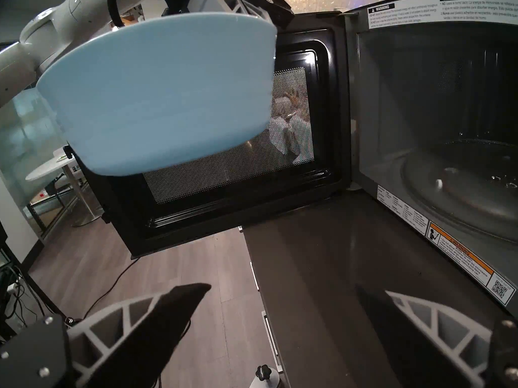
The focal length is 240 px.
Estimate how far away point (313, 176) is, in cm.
43.5
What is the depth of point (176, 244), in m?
0.414
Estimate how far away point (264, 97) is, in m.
0.104
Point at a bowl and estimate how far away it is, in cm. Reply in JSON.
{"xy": [156, 95], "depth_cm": 7.3}
